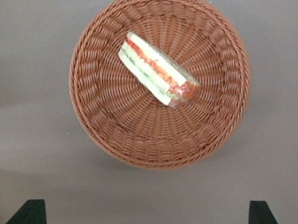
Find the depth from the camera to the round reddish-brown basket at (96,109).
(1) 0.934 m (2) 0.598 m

(2)

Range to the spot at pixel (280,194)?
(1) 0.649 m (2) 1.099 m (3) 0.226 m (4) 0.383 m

(1)

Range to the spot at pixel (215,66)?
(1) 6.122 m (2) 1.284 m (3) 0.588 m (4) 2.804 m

(3)

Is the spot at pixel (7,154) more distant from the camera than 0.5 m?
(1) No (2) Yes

(2)

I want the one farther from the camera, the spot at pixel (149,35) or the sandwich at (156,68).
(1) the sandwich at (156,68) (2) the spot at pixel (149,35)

(2)

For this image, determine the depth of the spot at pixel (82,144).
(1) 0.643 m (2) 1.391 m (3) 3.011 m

(1)

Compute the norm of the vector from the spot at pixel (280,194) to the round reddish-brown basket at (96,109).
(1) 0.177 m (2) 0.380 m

(2)

